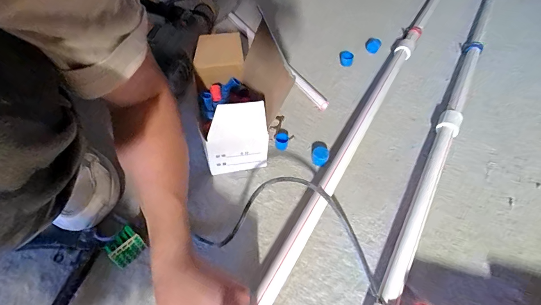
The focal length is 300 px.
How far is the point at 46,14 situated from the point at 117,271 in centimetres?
34.3

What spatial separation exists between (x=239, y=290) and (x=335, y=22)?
1072 millimetres

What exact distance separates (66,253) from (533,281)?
628 millimetres

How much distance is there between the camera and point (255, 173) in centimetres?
50.5

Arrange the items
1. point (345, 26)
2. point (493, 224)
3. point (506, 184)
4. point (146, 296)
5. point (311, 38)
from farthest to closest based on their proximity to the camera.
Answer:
point (311, 38), point (345, 26), point (506, 184), point (493, 224), point (146, 296)

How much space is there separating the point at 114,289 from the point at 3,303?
0.14 meters

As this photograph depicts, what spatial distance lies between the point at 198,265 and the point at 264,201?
0.585ft

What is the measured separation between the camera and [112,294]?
0.39 metres

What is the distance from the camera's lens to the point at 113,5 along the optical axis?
0.23m

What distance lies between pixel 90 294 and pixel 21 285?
0.10 m

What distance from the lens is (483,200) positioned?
1.537 ft

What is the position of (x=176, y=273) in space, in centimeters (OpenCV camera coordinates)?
(-9.3, 11.9, 29.6)

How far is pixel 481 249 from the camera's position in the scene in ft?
1.36

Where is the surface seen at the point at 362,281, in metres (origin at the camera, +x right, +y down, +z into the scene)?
(0.120, 0.170, 0.395)

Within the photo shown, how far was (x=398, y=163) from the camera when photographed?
52.0 centimetres

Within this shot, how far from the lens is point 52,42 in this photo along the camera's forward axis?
0.20 metres

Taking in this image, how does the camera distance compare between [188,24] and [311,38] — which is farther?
[311,38]

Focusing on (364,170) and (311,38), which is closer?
(364,170)

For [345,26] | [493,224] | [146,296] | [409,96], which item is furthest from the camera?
[345,26]

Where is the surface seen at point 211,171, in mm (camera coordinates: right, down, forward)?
(-97, 31, 491)

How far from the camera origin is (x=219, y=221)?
0.45 m

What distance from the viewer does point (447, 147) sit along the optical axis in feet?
1.73

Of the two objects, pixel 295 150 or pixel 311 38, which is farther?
pixel 311 38
